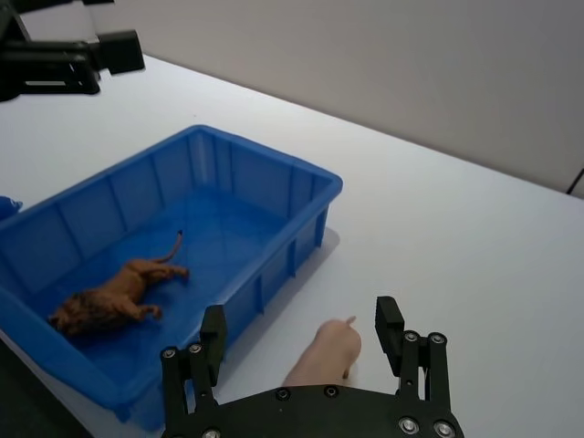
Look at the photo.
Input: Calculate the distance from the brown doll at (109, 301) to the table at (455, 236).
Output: approx. 332mm
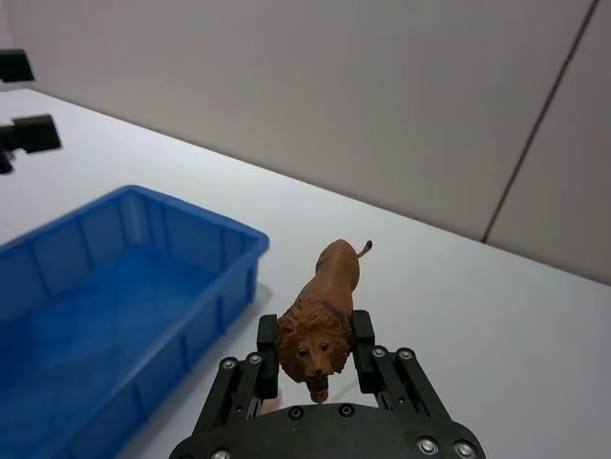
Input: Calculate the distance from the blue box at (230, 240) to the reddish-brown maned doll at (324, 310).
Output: approx. 227mm
